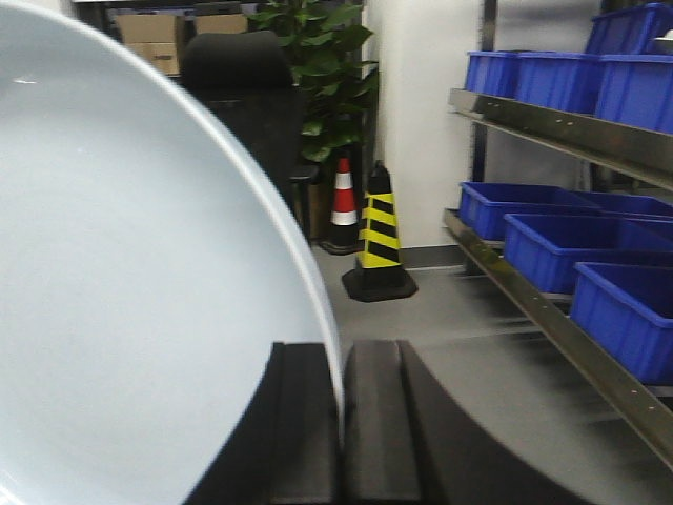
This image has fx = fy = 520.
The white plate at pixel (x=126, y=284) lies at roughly 14cm from the camera.
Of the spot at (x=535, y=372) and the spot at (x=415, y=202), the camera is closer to the spot at (x=535, y=372).
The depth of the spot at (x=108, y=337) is 15cm.
